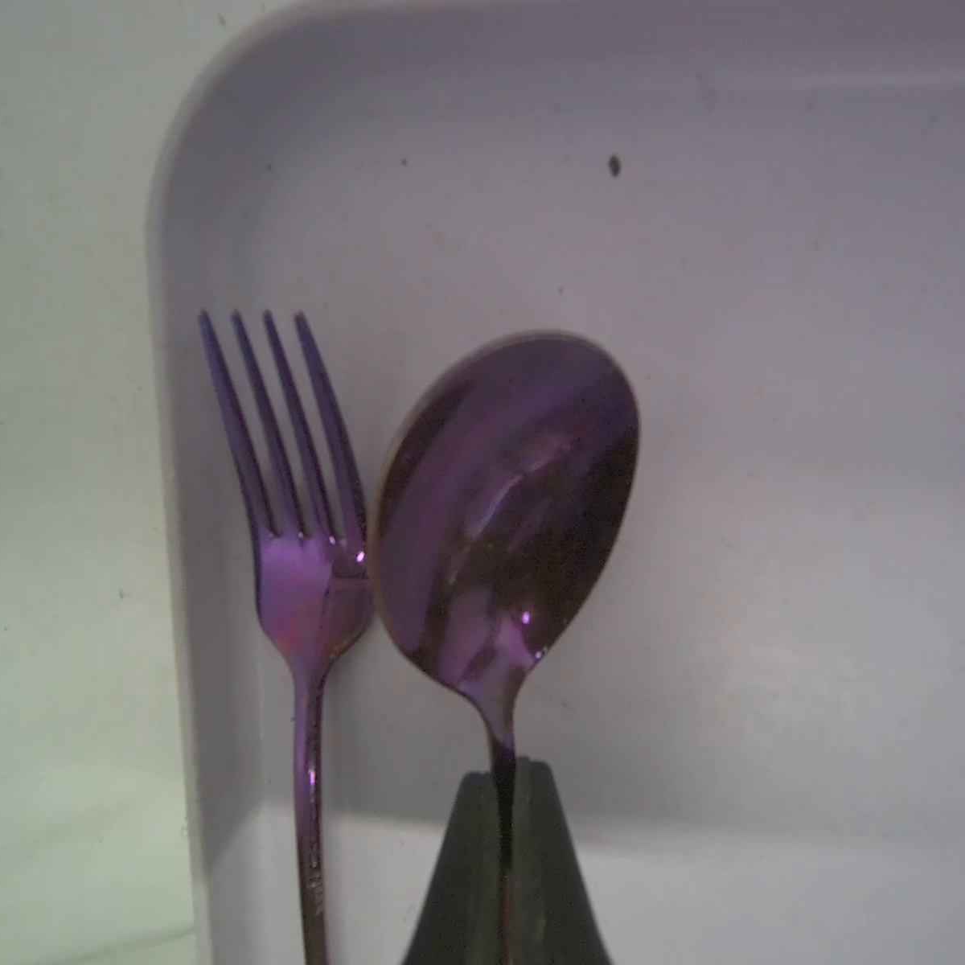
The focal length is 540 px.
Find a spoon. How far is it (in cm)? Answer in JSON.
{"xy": [508, 474], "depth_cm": 8.4}
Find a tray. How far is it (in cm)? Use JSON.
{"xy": [872, 712], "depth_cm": 9.4}
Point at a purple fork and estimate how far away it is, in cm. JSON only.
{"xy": [310, 554], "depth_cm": 9.2}
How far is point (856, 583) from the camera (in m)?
0.090
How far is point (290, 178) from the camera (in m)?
0.090
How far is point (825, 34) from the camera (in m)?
0.079
